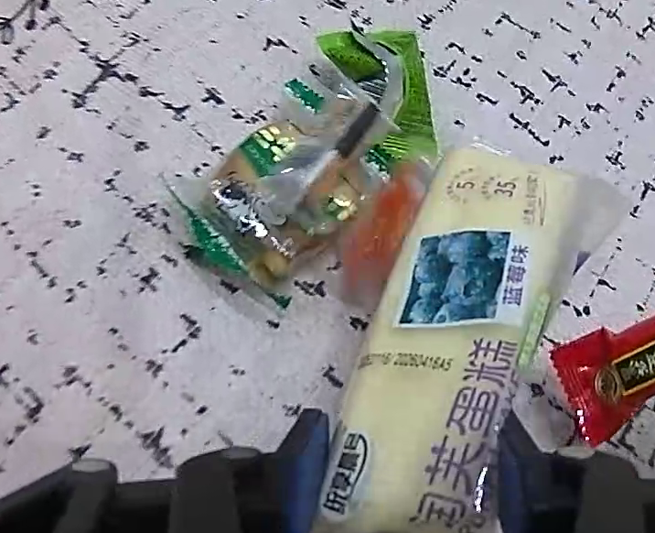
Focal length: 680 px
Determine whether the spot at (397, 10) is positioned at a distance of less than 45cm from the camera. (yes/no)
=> Yes
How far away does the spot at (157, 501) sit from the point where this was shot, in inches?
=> The depth is 3.7in.
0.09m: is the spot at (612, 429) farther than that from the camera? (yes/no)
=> Yes
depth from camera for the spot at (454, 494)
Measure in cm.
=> 13.7cm from the camera.
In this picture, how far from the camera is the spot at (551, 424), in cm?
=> Roughly 22.6cm from the viewpoint.
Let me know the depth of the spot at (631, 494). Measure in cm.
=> Somewhere near 8.3cm.
